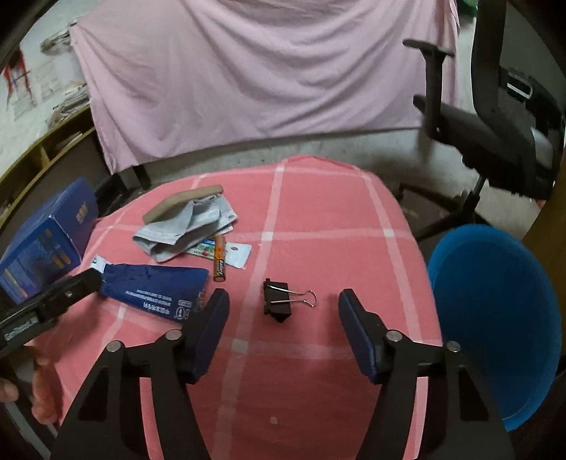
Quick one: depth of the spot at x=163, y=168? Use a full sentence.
From the viewpoint of this photo, the spot at x=163, y=168 is 1169 mm away.
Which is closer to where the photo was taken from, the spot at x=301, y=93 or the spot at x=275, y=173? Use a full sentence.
Of the spot at x=301, y=93 and the spot at x=275, y=173, the lower depth value goes to the spot at x=275, y=173.
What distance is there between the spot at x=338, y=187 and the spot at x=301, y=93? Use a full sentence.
The real-world distance between the spot at x=338, y=187 and the spot at x=301, y=93 is approximately 794 mm.
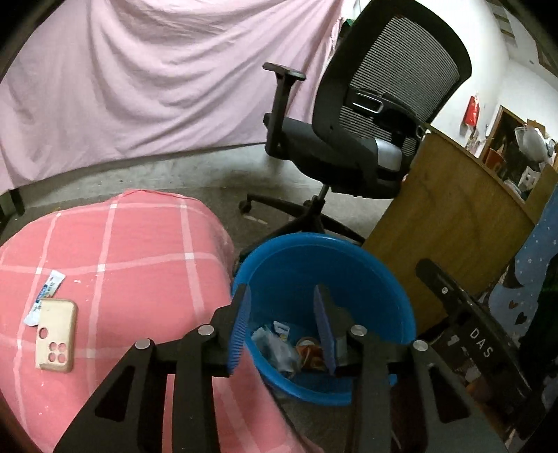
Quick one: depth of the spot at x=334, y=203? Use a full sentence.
From the viewpoint of this photo, the spot at x=334, y=203 is 1376 mm away.
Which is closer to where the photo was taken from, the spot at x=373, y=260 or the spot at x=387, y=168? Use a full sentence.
Of the spot at x=373, y=260 and the spot at x=387, y=168, the lower depth value goes to the spot at x=373, y=260.
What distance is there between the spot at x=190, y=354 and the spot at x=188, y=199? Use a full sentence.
The real-world distance between the spot at x=190, y=354 and the spot at x=188, y=199 is approximately 293 mm.
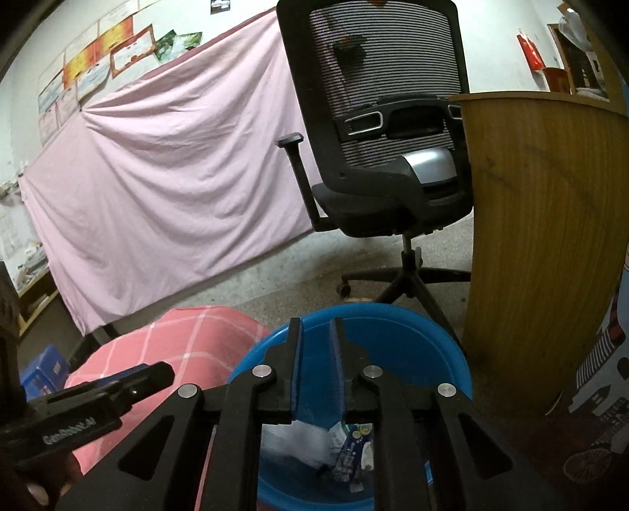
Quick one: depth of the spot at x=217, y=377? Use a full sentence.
From the viewpoint of this photo, the spot at x=217, y=377 is 249 mm away.
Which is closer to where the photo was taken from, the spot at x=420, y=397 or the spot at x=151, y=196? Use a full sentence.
Of the spot at x=420, y=397 and the spot at x=151, y=196, the lower depth value goes to the spot at x=420, y=397.
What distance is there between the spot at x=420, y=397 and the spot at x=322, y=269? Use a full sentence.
The real-world distance between the spot at x=420, y=397 and the spot at x=322, y=269 is approximately 1189 mm.
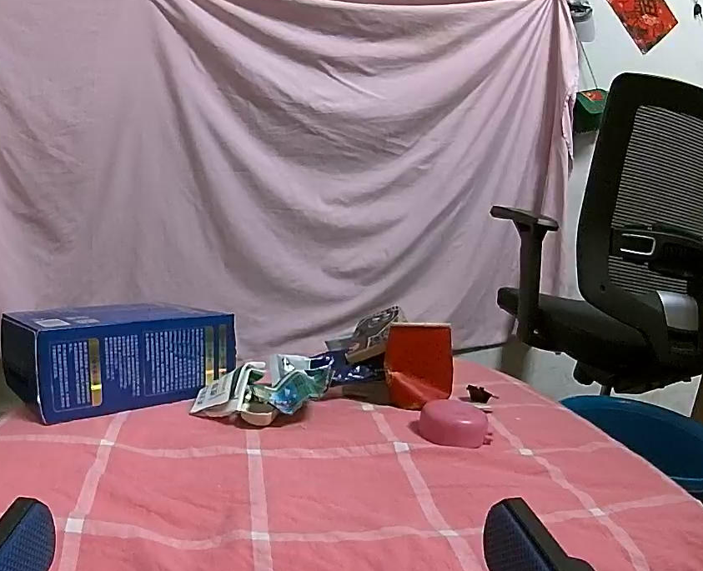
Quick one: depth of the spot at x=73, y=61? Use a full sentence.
From the viewpoint of this photo, the spot at x=73, y=61 is 1144 mm away.
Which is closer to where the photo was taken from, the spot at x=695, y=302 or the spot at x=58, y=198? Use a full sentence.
Of the spot at x=695, y=302 and the spot at x=58, y=198, the lower depth value goes to the spot at x=695, y=302.
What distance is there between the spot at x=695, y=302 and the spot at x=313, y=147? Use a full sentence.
The real-world distance between the spot at x=695, y=302 and the spot at x=313, y=147 is approximately 1002 mm.
